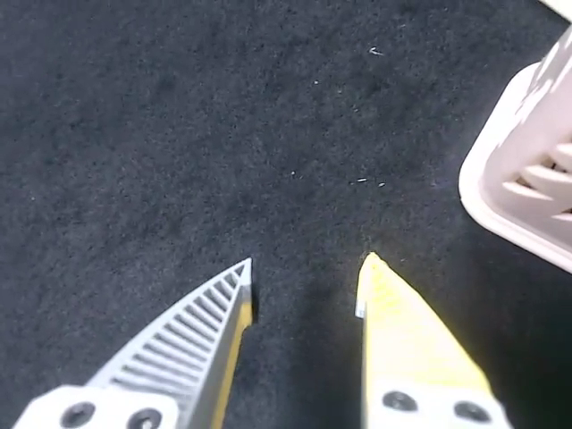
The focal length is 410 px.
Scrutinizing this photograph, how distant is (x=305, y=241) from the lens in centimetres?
15.3

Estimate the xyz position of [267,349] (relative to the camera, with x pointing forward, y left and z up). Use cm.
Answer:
(14.6, 0.3, -5.0)

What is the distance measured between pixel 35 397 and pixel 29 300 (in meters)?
0.036

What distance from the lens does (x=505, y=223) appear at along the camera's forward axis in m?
0.145

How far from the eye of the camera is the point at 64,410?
69 mm

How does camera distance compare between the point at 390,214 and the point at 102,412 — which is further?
the point at 390,214

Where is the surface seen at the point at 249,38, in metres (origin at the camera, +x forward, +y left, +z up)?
(0.178, 0.012, 0.074)

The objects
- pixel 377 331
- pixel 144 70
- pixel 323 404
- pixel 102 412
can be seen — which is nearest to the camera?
pixel 102 412

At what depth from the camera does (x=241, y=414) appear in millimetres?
142

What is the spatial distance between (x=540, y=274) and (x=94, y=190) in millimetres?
172

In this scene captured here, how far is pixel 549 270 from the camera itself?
0.464 feet

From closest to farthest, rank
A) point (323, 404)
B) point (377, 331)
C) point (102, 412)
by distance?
point (102, 412), point (377, 331), point (323, 404)

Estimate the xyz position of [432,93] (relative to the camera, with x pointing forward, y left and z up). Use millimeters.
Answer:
(162, -62, 46)

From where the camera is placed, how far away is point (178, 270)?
0.156 meters

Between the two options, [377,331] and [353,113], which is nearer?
[377,331]

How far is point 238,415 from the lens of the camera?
0.142 metres

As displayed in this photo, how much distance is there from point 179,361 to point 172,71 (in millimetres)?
133

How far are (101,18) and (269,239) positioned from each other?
0.132 m

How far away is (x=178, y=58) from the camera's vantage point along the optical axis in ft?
0.590

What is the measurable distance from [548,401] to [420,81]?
122mm

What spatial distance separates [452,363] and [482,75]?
0.401ft

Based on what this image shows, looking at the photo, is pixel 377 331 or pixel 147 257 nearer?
pixel 377 331

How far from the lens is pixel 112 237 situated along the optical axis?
163 mm
